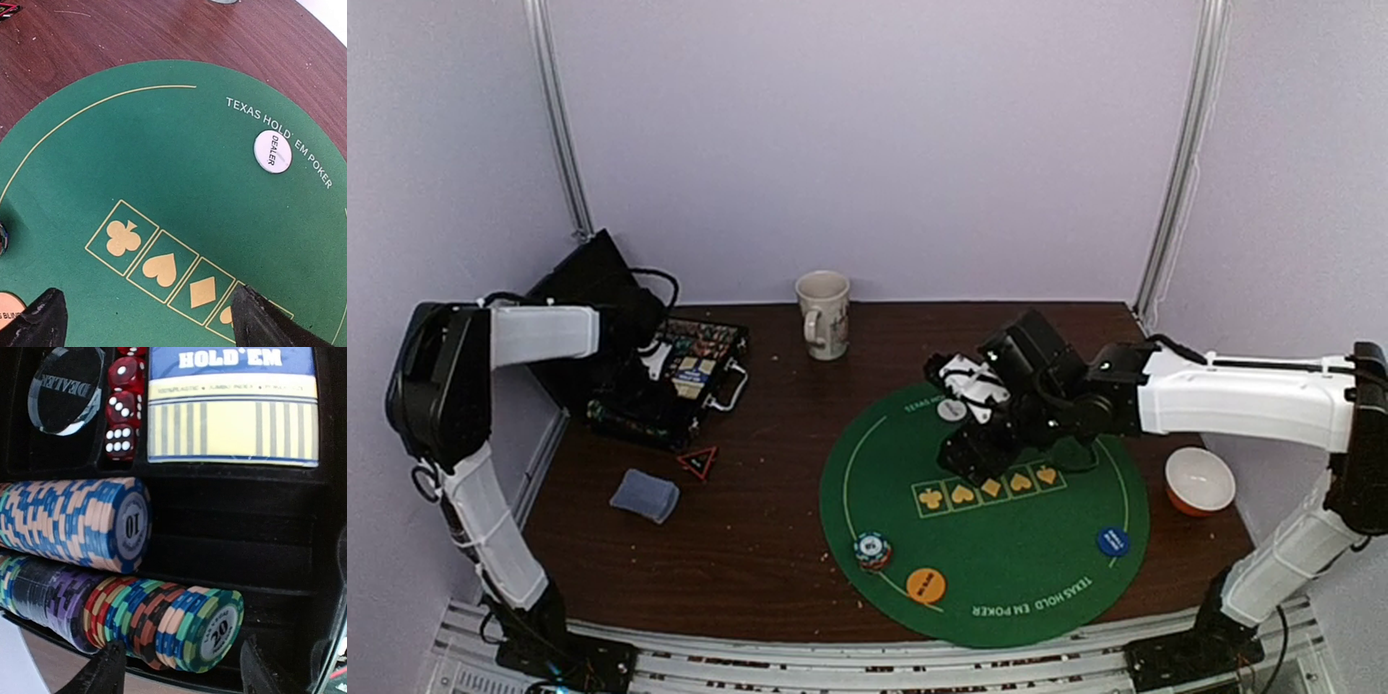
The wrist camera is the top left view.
1. from the fingertips, is the orange button seen at (x=3, y=310) under 9 cm away
Return JSON.
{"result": false}
2. Give the straight-line distance between the white dealer button seen at (x=273, y=152) and the tool tip. Answer in cm. Return JSON.
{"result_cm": 21.1}
